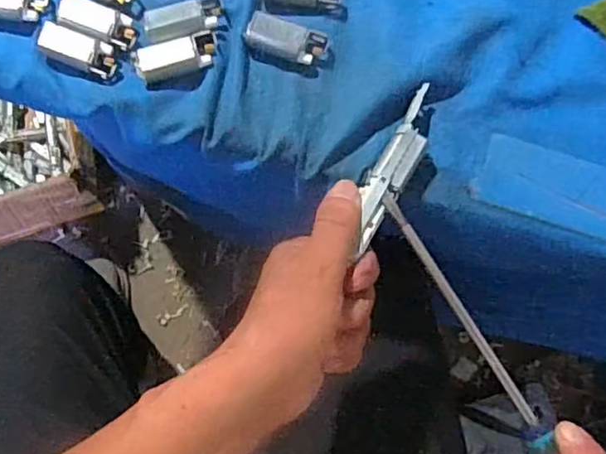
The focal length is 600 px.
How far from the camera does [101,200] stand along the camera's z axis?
95.7 cm

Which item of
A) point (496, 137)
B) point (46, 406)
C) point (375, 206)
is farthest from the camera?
point (46, 406)

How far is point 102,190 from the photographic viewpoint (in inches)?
37.60

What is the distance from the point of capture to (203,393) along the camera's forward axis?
0.904ft

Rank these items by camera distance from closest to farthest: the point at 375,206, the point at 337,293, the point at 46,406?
the point at 337,293, the point at 375,206, the point at 46,406

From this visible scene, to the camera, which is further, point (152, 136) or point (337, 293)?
point (152, 136)

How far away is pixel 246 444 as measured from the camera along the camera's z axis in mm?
293

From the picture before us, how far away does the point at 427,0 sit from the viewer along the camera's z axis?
375 mm

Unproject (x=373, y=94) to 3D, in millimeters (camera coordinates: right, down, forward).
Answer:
(39, -75, 358)

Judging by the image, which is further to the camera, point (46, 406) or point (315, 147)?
point (46, 406)

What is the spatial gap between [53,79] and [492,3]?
0.849ft

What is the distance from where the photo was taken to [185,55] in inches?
13.75

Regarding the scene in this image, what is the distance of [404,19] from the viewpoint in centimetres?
37.2

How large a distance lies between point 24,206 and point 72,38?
518 millimetres

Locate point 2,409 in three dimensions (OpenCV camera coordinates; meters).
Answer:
(-0.240, 0.146, 0.442)

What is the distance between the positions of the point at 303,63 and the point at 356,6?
50mm

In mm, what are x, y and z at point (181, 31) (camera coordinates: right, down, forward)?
(-71, -113, 351)

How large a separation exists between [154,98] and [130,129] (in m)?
0.02

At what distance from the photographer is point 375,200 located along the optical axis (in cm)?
33.5

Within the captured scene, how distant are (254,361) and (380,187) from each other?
0.395 feet

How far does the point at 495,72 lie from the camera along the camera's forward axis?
368 mm

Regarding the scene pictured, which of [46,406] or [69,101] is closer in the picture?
[69,101]

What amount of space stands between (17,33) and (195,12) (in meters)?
0.11
